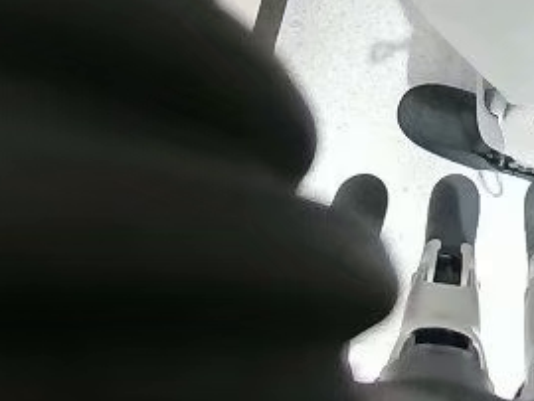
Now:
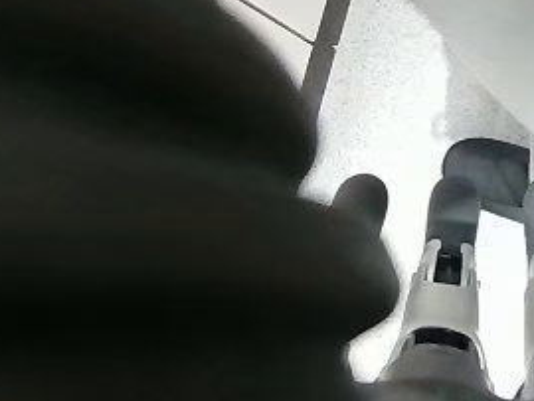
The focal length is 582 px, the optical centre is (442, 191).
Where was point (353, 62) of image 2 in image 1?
[308, 3]
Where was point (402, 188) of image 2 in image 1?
[359, 134]
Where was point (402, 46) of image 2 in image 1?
out of view
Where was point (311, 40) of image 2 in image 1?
out of view
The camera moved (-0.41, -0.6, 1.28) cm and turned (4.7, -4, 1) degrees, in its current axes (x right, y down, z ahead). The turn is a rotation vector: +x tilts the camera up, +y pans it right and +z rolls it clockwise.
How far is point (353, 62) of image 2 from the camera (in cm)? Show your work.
In image 1: (308, 3)
Lens distortion: small
Without the rotation = (308, 3) rotated by (-4.7, 4, -1) degrees = (350, 59)
Shift in x = 350 - 353 = -3 px, too small to triangulate
Depth by eye ≈ 50.1 cm
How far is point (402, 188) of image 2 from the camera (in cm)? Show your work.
In image 1: (359, 134)
Lens distortion: small
Without the rotation = (359, 134) rotated by (-4.7, 4, -1) degrees = (400, 183)
Shift in y = 183 - 188 = -5 px, too small to triangulate
Depth by eye ≈ 49.8 cm
